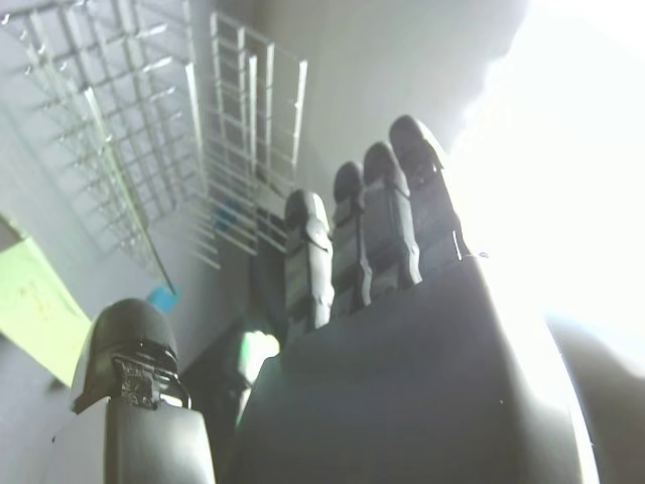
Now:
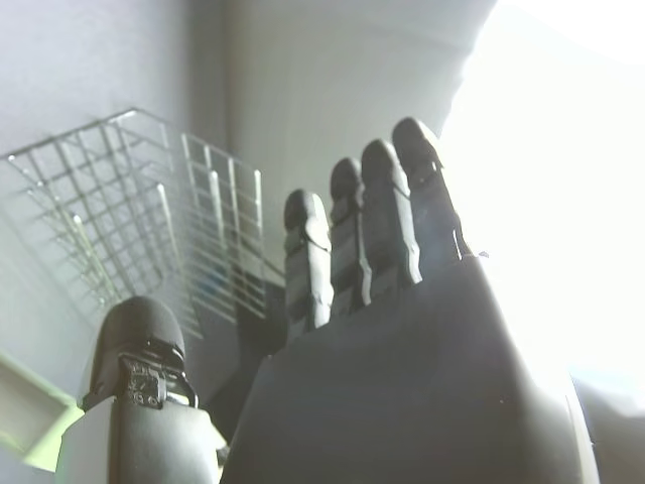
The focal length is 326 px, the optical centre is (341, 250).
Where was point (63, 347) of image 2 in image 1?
[69, 267]
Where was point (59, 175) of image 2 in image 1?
[63, 56]
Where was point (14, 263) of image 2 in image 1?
[11, 162]
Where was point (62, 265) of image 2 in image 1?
[66, 172]
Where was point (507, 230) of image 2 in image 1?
[556, 177]
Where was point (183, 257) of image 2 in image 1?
[202, 179]
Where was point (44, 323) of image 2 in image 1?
[48, 238]
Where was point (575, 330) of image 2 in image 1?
[599, 290]
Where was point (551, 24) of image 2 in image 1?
out of view
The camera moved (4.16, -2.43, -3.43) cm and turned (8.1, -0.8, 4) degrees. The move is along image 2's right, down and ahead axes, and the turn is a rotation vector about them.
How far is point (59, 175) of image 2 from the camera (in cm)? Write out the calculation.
Same point in image 1: (63, 56)
Lens distortion: too large to triangulate
Estimated depth: about 26.6 cm
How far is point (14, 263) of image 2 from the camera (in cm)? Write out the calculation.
Same point in image 1: (11, 162)
Lens distortion: too large to triangulate
Estimated depth: about 26.3 cm
